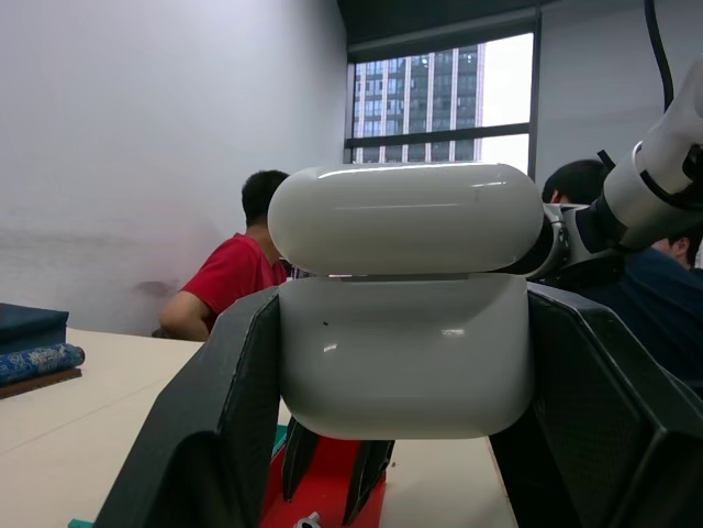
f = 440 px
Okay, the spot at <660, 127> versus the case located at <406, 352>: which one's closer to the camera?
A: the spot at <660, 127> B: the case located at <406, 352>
B

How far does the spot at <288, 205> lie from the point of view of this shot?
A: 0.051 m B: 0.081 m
B

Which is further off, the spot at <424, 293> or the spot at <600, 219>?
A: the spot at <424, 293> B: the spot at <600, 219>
B

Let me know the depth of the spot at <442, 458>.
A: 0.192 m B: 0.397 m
B

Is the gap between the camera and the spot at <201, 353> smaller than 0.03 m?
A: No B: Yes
A

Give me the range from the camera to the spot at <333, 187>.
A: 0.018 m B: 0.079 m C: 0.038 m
B

